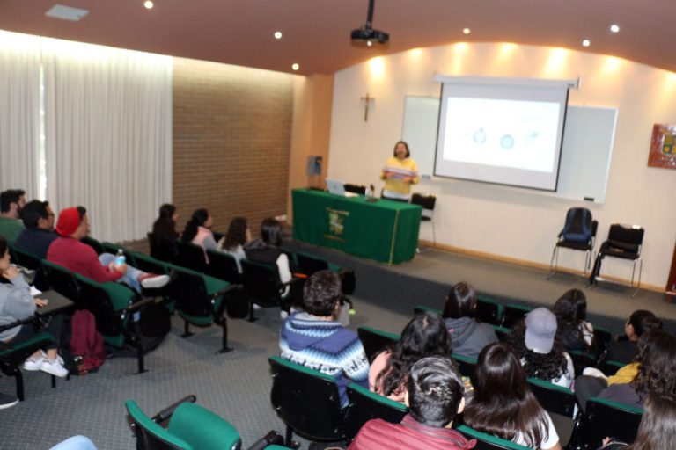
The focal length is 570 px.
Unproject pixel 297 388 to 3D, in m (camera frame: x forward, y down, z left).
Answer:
(3.21, 0.92, 0.22)

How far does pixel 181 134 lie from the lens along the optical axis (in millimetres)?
8898

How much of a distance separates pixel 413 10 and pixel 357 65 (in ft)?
10.4

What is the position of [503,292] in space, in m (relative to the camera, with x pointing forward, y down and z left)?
(7.02, 0.82, -2.03)

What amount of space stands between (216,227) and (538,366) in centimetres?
712

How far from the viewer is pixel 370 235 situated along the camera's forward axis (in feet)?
24.6

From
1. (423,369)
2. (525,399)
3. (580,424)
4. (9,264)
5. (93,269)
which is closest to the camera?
(423,369)

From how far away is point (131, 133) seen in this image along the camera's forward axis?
27.1ft

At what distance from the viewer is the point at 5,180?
273 inches

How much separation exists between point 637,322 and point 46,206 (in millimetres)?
5120

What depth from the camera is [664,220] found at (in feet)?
25.0

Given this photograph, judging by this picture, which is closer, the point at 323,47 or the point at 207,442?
the point at 207,442

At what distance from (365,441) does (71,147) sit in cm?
682

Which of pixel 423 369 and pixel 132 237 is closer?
pixel 423 369

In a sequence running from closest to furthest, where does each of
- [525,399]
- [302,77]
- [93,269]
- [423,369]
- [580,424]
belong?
[423,369]
[525,399]
[580,424]
[93,269]
[302,77]

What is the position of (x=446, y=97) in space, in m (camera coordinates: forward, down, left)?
(9.06, -2.03, -1.72)

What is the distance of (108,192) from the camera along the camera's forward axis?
8102mm

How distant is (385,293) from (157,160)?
4.03m

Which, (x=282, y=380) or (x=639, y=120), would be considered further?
(x=639, y=120)

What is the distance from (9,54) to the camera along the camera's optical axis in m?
6.79

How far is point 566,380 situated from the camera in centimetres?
354

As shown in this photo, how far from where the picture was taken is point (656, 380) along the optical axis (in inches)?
118

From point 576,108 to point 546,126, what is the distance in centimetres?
46
